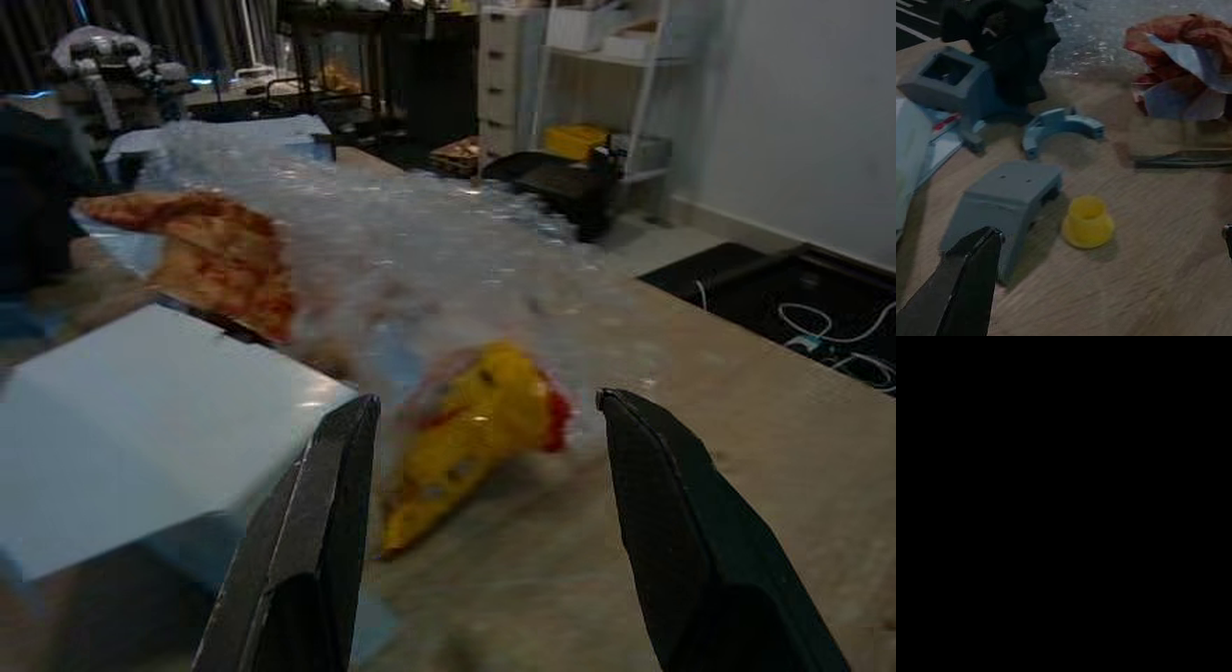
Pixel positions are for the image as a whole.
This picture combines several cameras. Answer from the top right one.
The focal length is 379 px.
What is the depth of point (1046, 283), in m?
0.20
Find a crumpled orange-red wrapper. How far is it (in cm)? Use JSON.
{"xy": [1226, 64], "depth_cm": 25.8}
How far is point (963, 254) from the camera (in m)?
0.09
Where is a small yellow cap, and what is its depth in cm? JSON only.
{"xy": [1088, 224], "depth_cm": 20.8}
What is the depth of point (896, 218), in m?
0.20
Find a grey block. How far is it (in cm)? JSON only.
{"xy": [1005, 200], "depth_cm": 21.4}
